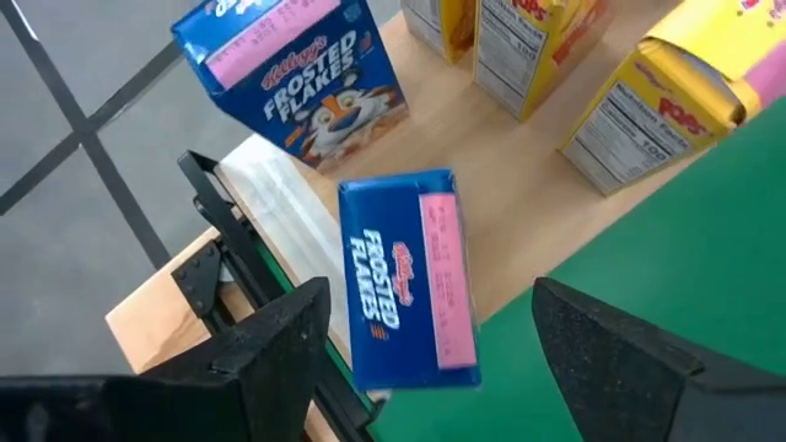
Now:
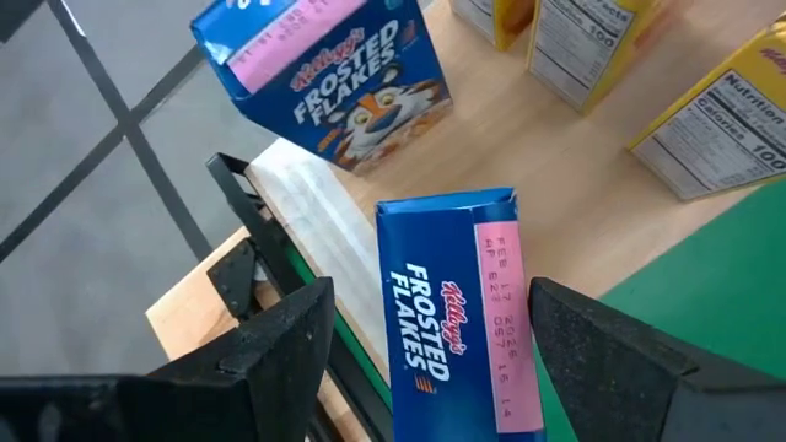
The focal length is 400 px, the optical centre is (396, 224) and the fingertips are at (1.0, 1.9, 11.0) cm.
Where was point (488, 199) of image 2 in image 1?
[431, 176]
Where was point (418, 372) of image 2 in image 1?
[373, 323]
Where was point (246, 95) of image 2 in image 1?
[221, 90]
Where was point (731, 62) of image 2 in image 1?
[617, 73]
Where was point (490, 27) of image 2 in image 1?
[441, 42]
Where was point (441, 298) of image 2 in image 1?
[393, 257]
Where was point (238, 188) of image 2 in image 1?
[209, 185]
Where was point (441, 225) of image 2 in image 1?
[392, 196]
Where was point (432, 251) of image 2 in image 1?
[386, 218]
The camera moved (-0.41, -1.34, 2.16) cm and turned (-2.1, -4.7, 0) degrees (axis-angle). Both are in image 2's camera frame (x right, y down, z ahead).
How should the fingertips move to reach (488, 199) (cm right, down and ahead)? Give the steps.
Same point in image 1: (431, 176)
Lens distortion: small
Without the rotation = (431, 176) rotated by (2.1, 4.7, 0) degrees = (465, 160)
Shift in y = 160 − 199 = -39 px
Pixels from centre = 160 − 224 = -64 px
Depth = (focal length × move down − pixels from centre × move ahead) ÷ shift = (400 × (-1.34) − (-64) × 2.16) ÷ (-39) = (-536 − (-138.24)) ÷ (-39) = -397.76 ÷ (-39) = 10.2 cm
Right of the camera = (x − centre x) × depth ÷ focal length = (488 − 396) × 10.2 ÷ 400 = 2.3 cm
Down from the camera = (y − centre y) × depth ÷ focal length = (199 − 224) × 10.2 ÷ 400 = -0.6 cm
Offset = (right, down, depth) − fingertips = (2.3, -0.6, 10.2) − (1.0, 1.9, 11.0) = (1.3, -2.5, -0.8) cm
Between the fingers? no
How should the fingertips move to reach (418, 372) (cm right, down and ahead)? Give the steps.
Same point in image 1: (373, 323)
Lens distortion: small
Without the rotation = (373, 323) rotated by (2.1, 4.7, 0) degrees = (406, 307)
Shift in y = 307 − 372 = -65 px
Pixels from centre = 307 − 224 = 83 px
Depth = (focal length × move down − pixels from centre × move ahead) ÷ shift = (400 × (-1.34) − 83 × 2.16) ÷ (-65) = (-536 − 179.28) ÷ (-65) = -715.28 ÷ (-65) = 11.0 cm
Right of the camera = (x − centre x) × depth ÷ focal length = (418 − 396) × 11.0 ÷ 400 = 0.6 cm
Down from the camera = (y − centre y) × depth ÷ focal length = (372 − 224) × 11.0 ÷ 400 = 4.1 cm
Offset = (right, down, depth) − fingertips = (0.6, 4.1, 11.0) − (1.0, 1.9, 11.0) = (-0.4, 2.2, 0.0) cm
Between the fingers? no
